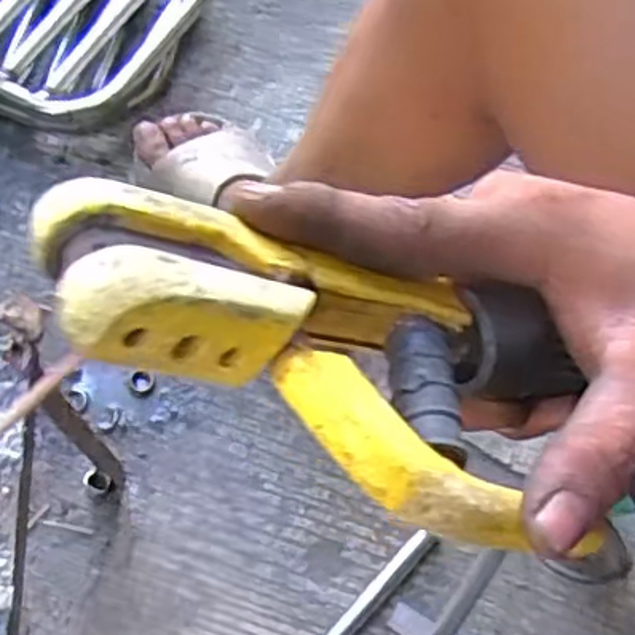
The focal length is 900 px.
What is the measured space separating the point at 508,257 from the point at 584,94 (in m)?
0.17

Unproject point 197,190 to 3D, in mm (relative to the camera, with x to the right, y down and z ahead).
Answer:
(-112, -117, 833)

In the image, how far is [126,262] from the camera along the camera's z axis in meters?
0.18

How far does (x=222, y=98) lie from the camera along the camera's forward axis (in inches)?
38.31

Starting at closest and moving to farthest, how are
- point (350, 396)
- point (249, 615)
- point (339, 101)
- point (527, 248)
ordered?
point (350, 396), point (527, 248), point (339, 101), point (249, 615)

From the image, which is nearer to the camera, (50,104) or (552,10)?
(552,10)

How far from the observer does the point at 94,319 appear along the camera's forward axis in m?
0.18

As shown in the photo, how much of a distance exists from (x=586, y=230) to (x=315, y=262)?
0.277 feet

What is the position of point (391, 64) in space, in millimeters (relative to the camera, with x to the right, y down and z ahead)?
(38, -133, 490)

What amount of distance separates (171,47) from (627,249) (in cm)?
75.0

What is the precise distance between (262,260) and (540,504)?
0.09 m

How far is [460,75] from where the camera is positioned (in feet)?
1.50

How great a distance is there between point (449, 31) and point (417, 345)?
24.4 centimetres

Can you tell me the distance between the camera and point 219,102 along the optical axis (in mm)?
969

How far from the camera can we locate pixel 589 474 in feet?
0.75

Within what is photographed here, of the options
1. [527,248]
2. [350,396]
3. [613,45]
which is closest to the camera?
[350,396]

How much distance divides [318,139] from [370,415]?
414 mm

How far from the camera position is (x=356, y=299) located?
24.5 centimetres

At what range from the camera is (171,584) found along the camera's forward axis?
78.2cm

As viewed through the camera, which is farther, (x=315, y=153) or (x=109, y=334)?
(x=315, y=153)

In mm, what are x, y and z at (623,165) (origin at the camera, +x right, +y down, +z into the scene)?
(132, -65, 408)

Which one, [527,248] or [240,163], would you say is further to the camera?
[240,163]

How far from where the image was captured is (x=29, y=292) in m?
0.87
